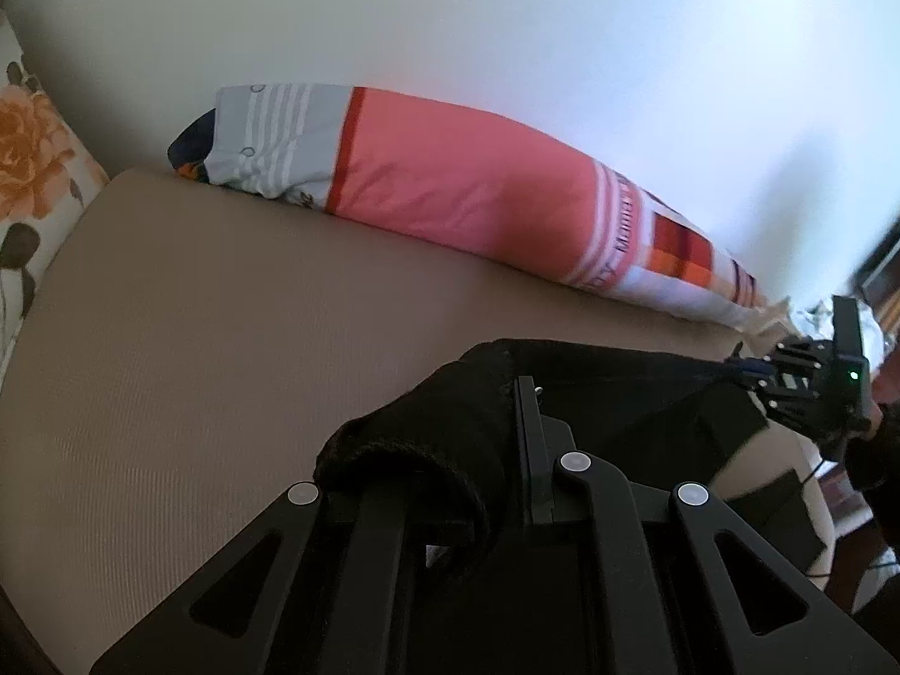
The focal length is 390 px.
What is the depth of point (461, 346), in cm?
34.7
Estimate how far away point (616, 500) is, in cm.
6.4
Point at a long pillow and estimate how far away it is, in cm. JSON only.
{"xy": [460, 177], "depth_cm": 37.6}
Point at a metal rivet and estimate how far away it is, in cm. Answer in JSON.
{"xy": [574, 462], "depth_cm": 7.7}
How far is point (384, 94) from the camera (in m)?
0.344
